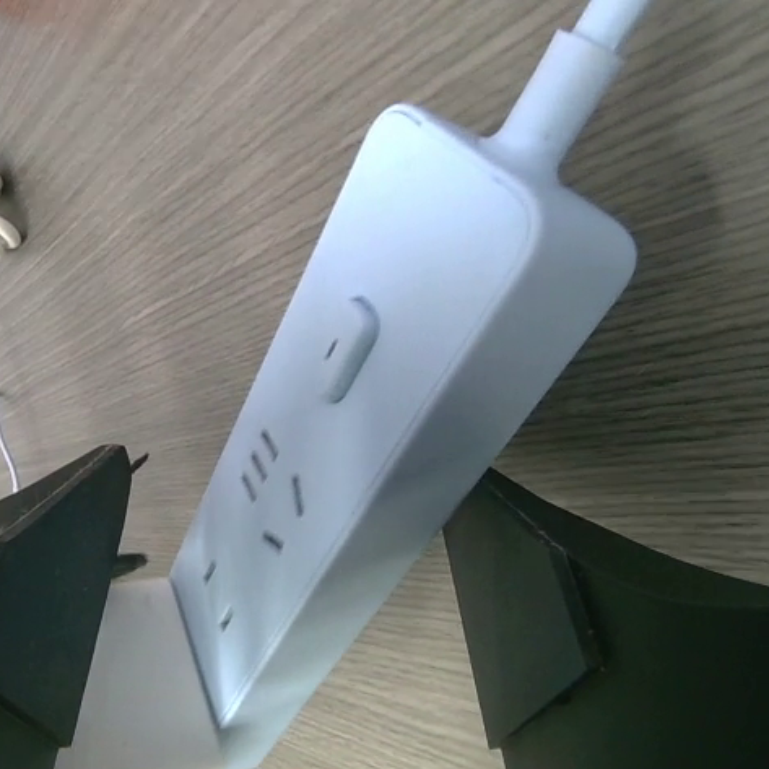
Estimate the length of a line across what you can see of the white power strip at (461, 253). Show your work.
True span ~ 14.4 cm
Endpoints: (185, 623), (623, 39)
Span in the image = sqrt((623 - 185)**2 + (623 - 39)**2) = 730 px
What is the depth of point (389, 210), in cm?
9.8
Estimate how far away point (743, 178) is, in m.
0.106
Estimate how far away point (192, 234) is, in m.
0.223
